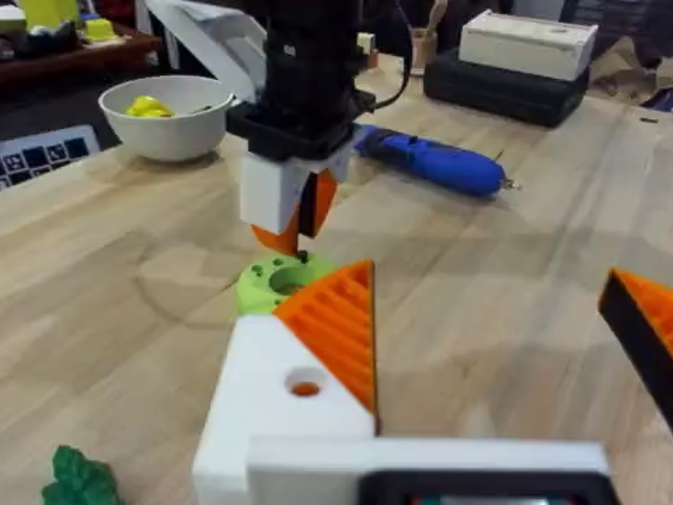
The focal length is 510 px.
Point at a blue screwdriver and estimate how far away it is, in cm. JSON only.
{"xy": [449, 166], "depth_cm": 57.6}
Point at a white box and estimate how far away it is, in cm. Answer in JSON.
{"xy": [543, 48], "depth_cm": 76.6}
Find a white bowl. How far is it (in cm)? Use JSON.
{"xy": [168, 139], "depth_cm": 57.1}
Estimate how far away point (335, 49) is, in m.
0.304
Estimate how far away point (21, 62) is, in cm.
126.2
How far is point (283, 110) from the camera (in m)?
0.329
